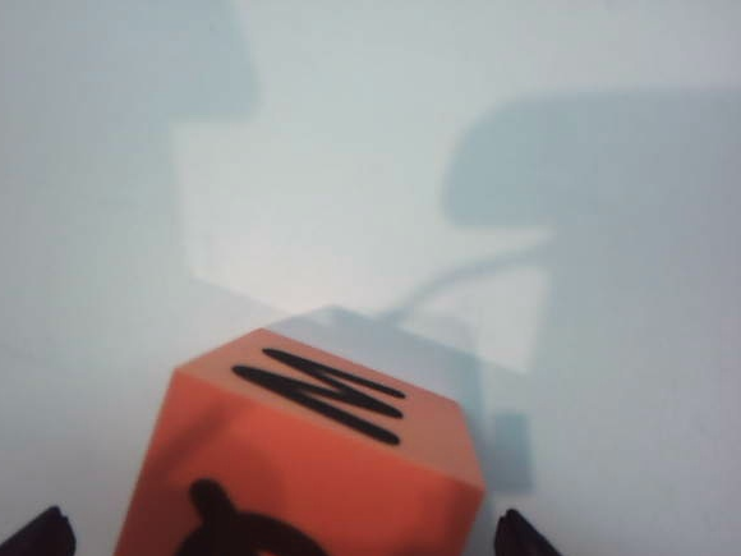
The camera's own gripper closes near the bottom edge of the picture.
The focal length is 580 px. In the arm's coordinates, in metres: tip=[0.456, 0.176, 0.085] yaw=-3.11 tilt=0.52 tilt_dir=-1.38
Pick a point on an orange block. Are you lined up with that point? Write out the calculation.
Orange block: at (311, 485)
Going straight down, the gripper lands at: (285, 531)
Gap right in the picture: about 0.005 m
Gap up in the picture: about 0.010 m
Picture right, in the arm's axes = (cos(yaw), sin(yaw)) = (cos(-3.11), sin(-3.11)) = (-1.000, -0.032)
Picture up, in the arm's axes = (-sin(yaw), cos(yaw)) = (0.032, -1.000)
Move = gap right * picture right + gap up * picture up = 0.005 * (-1.000, -0.032) + 0.010 * (0.032, -1.000) = (-0.005, -0.010) m
Target = tip + move = (0.456, 0.176) + (-0.005, -0.010) = (0.451, 0.166) m
Distance to move = sqrt((-0.005)^2 + (-0.010)^2) = 0.011 m
Lined up (within 0.02 m)? 0.011 < 0.02, so yes
